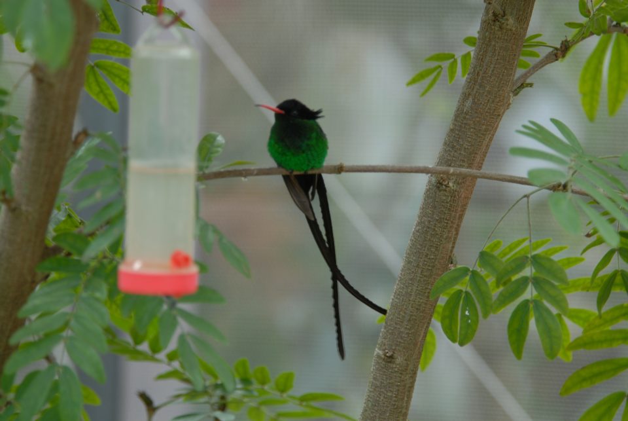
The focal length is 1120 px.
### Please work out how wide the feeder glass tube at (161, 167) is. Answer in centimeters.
That'd be about 4 cm.

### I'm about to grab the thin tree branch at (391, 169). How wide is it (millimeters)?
5 mm

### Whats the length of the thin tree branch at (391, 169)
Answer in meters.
About 0.29 m, I think.

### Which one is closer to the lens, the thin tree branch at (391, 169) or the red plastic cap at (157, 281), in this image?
I'd say the red plastic cap.

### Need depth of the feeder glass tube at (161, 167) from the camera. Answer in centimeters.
Its depth is about 68 cm.

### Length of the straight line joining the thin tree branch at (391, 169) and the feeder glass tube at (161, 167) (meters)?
Roughly 0.18 m.

